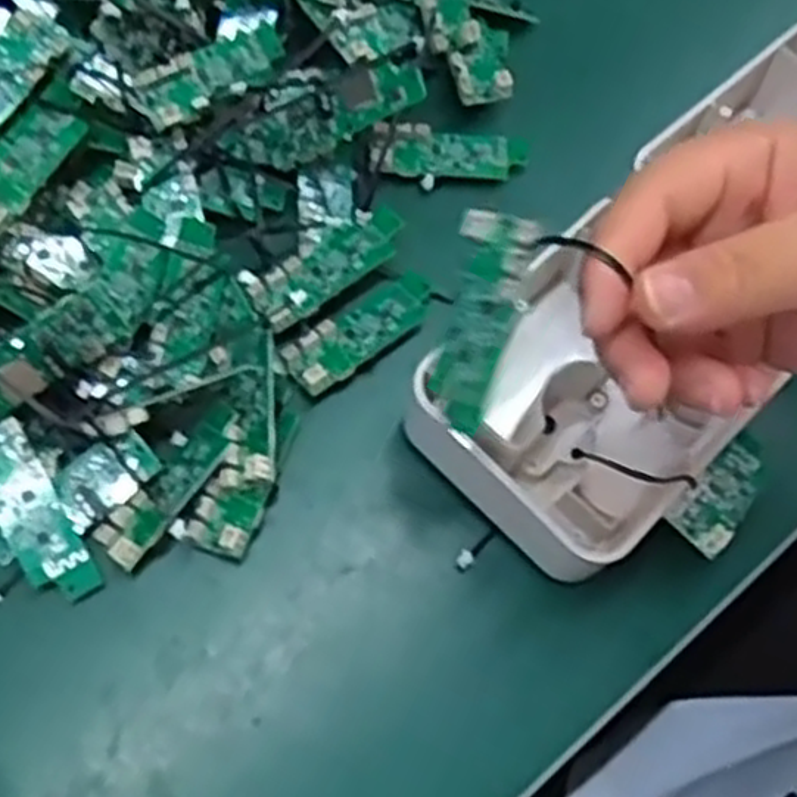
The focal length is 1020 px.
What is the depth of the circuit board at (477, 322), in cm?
32.4
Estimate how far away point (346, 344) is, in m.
0.413
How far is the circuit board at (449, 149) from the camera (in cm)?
45.0
